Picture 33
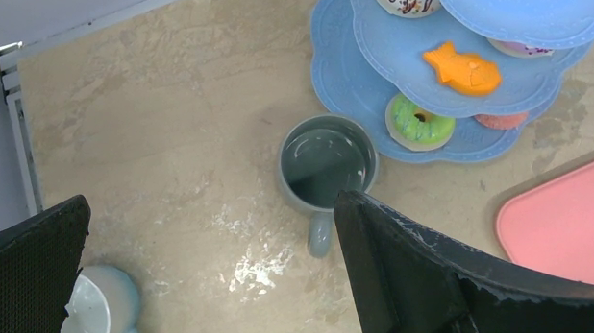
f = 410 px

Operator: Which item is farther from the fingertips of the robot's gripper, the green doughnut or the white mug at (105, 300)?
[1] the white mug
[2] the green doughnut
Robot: 2
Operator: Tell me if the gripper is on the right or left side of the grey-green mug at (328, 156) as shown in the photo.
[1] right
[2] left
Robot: 2
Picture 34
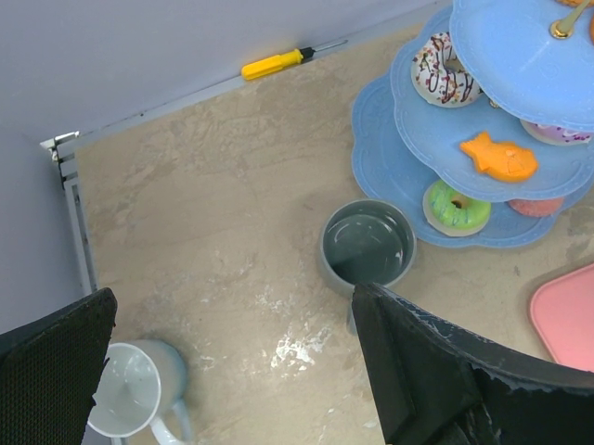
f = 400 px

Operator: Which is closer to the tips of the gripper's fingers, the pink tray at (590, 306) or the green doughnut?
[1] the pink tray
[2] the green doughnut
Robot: 2
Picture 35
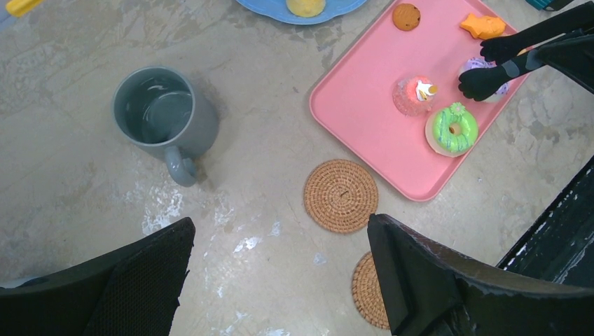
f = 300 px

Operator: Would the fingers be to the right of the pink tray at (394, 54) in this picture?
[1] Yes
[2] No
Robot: 2
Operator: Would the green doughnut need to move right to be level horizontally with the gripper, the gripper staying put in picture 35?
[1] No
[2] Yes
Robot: 1
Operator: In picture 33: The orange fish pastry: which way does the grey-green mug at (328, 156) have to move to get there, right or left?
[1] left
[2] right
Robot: 2
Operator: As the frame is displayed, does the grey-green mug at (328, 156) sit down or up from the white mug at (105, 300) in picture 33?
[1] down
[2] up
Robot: 2
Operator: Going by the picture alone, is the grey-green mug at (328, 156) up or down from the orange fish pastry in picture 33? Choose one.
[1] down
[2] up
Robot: 1
